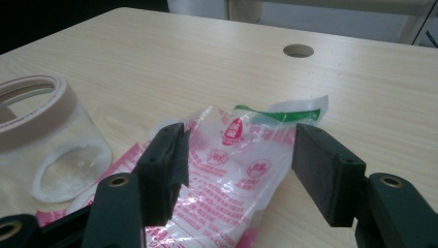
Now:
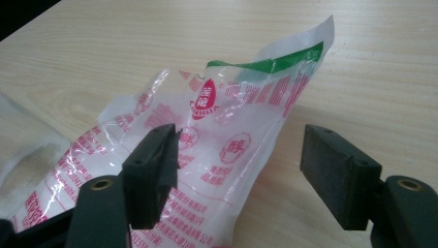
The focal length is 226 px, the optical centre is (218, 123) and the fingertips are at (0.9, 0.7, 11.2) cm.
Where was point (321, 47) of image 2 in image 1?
[319, 112]
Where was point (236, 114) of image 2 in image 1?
[257, 146]
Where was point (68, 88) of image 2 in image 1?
[102, 101]
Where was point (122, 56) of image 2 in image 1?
[151, 82]
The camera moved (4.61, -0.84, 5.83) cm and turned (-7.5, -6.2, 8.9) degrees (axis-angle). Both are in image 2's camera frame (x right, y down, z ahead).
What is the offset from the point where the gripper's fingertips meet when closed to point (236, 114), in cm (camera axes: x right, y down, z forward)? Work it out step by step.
In image 1: (257, 146)
Lens distortion: small
Without the rotation = (257, 146) rotated by (7.5, 6.2, -8.9) degrees = (283, 108)
Shift in x = 283 − 236 = 47 px
Pixels from centre = 283 − 218 = 65 px
Depth = (focal length × move right − pixels from centre × move ahead) / shift = (226 × 4.61 − 65 × 5.83) / 47 = (1041.86 − 378.95) / 47 = 662.91 / 47 = 14.1 cm
Right of the camera = (x − centre x) × depth / focal length = (236 − 218) × 14.1 / 226 = 1.1 cm
Down from the camera = (y − centre y) × depth / focal length = (114 − 123) × 14.1 / 226 = -0.6 cm
Offset = (right, down, depth) − fingertips = (1.1, -0.6, 14.1) − (0.9, 0.7, 11.2) = (0.2, -1.3, 2.9) cm
Between the fingers? no
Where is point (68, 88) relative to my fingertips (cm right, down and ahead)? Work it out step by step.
In image 1: (102, 101)
Lens distortion: small
Without the rotation = (102, 101) rotated by (7.5, 6.2, -8.9) degrees = (126, 88)
Shift in x = 126 − 68 = 58 px
Pixels from centre = 126 − 218 = -92 px
Depth = (focal length × move right − pixels from centre × move ahead) / shift = (226 × 4.61 − (-92) × 5.83) / 58 = (1041.86 − (-536.36)) / 58 = 1578.22 / 58 = 27.2 cm
Right of the camera ≈ -18.3 cm
Down from the camera ≈ -4.3 cm
Offset = (right, down, depth) − fingertips = (-18.3, -4.3, 27.2) − (0.9, 0.7, 11.2) = (-19.2, -5.0, 16.0) cm
Between the fingers? no
